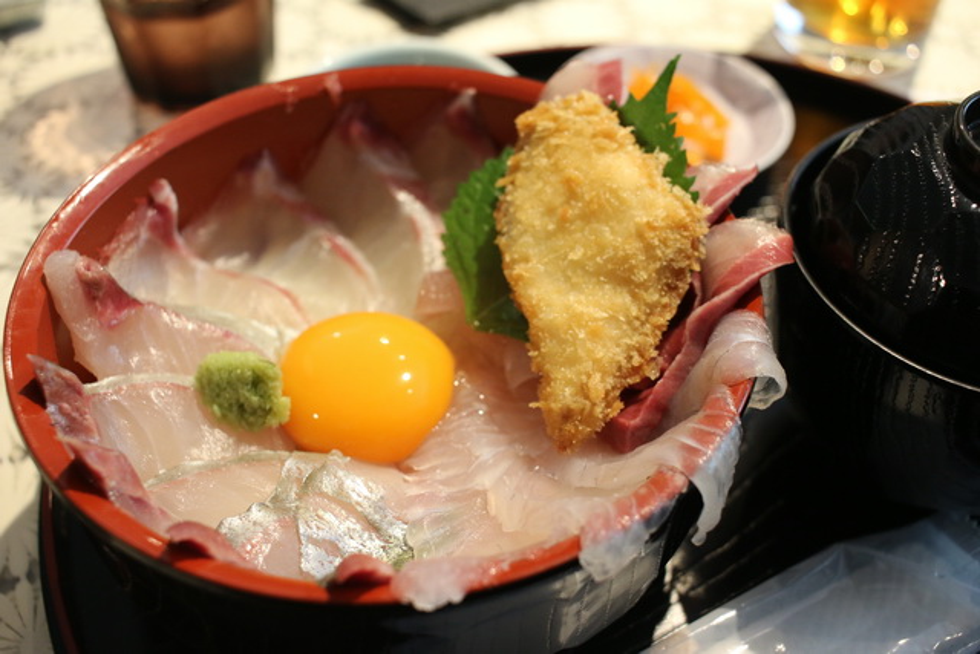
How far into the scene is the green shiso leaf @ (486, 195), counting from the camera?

Looks like 32.7 cm.

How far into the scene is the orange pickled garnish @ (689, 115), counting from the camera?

Looks like 42.9 cm.

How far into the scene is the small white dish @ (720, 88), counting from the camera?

Looks like 45.7 cm.

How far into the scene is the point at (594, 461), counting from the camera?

Looks like 29.3 cm.

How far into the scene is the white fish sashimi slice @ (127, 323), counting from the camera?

Looks like 29.9 cm.

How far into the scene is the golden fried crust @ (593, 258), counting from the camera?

Looks like 29.9 cm.

